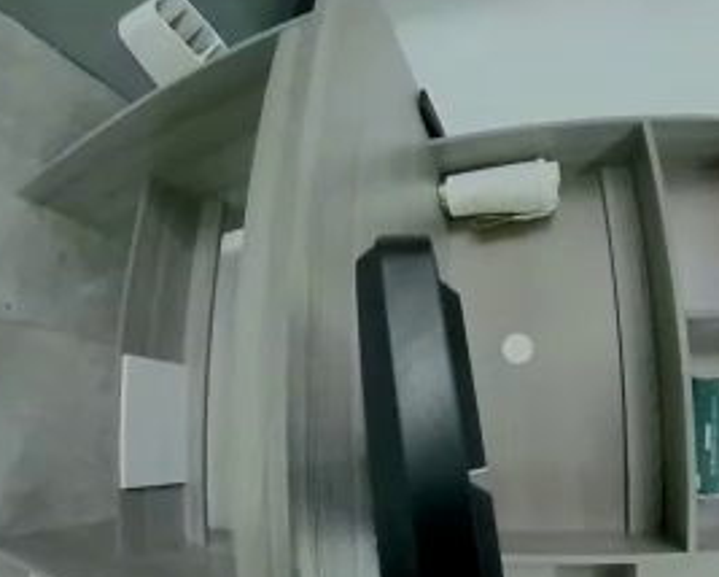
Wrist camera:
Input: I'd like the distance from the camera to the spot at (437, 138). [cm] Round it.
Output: About 66 centimeters.
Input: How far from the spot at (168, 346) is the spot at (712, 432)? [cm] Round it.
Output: About 84 centimeters.
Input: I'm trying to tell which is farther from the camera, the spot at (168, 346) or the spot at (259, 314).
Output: The spot at (168, 346).
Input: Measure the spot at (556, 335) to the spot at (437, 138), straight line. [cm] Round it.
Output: About 37 centimeters.
